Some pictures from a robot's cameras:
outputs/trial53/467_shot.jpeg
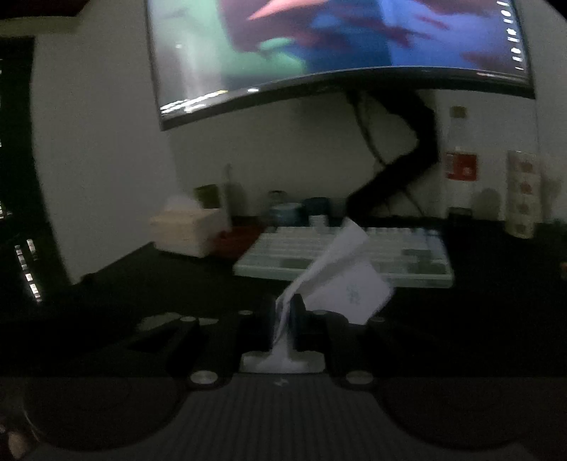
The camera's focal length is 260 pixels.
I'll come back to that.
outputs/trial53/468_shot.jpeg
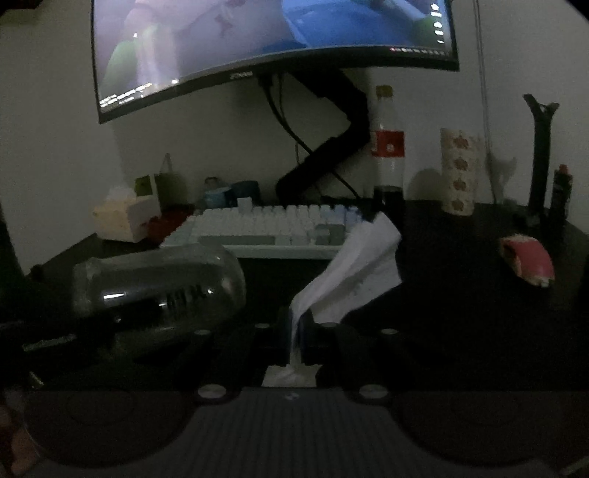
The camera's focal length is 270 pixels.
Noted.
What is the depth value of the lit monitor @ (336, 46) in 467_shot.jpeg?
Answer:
26.9 cm.
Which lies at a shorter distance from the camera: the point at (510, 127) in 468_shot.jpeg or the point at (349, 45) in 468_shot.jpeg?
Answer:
The point at (349, 45) in 468_shot.jpeg.
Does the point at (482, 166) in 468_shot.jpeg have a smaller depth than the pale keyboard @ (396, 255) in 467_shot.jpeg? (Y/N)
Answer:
N.
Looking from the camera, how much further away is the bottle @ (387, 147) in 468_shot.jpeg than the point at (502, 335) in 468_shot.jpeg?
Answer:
22.7 cm.
